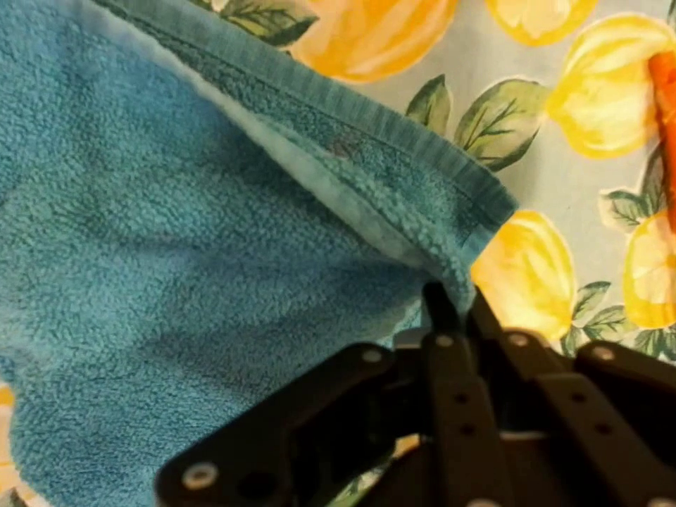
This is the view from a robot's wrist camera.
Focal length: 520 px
I want to know how far the blue towel located at x=154, y=296 is from the camera. Report lengths in mm. -> 191 millimeters
What depth does the camera see the spot at x=303, y=410 at in mm? -> 101 millimeters
Camera distance of the spot at x=170, y=368 in mm? -> 197 millimeters
How far back from the lens is the spot at x=101, y=284 in mm? -> 186 millimeters
The spot at x=274, y=304 — depth in mm? -> 202 millimeters
Camera distance of the spot at x=441, y=195 in mm? -> 234 millimeters
Give the 3D distance separating the blue towel located at x=154, y=296 and the spot at x=101, y=284. Report lengths in mm. -> 18 millimeters
